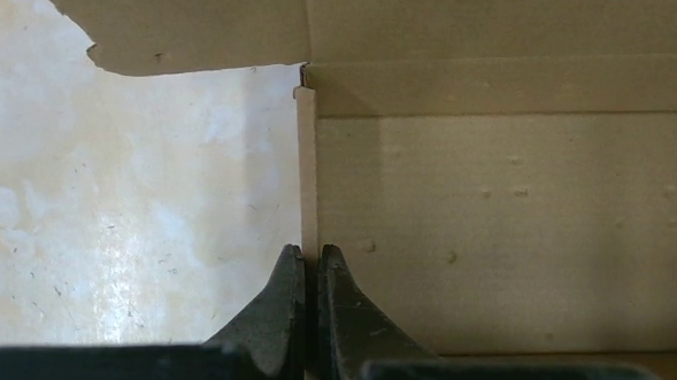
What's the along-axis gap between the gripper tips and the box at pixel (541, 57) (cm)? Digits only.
3

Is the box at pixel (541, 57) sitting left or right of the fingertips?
right

